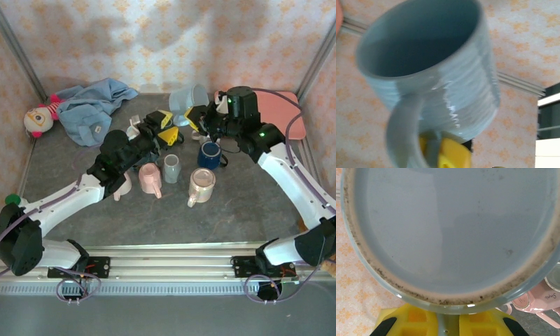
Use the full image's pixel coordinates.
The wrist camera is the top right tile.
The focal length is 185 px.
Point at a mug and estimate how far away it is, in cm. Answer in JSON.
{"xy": [436, 76], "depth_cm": 9.7}
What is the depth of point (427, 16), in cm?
15.5
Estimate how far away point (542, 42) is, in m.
0.611
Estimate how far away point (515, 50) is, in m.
0.674
